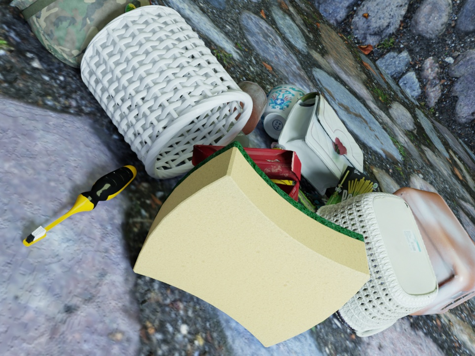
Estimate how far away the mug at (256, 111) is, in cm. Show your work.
Opposite edges: (244, 80), (249, 133)
Real span across the view ≈ 11.3 cm
Apparent span = sqrt((249 - 244)^2 + (133 - 80)^2) = 53 px
Focal length ≈ 450 px
Depth = focal length * real span / apparent span = 450 * 11.3 / 53 = 95.9 cm
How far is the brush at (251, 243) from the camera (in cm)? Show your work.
Opposite edges: (171, 192), (334, 313)
Real span across the view ≈ 26.0 cm
Apparent span = sqrt((334 - 171)^2 + (313 - 192)^2) = 203 px
Depth = focal length * real span / apparent span = 450 * 26.0 / 203 = 57.6 cm
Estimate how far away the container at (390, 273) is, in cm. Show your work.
Opposite edges: (352, 197), (392, 325)
Real span across the view ≈ 24.3 cm
Apparent span = sqrt((392 - 352)^2 + (325 - 197)^2) = 134 px
Depth = focal length * real span / apparent span = 450 * 24.3 / 134 = 81.6 cm
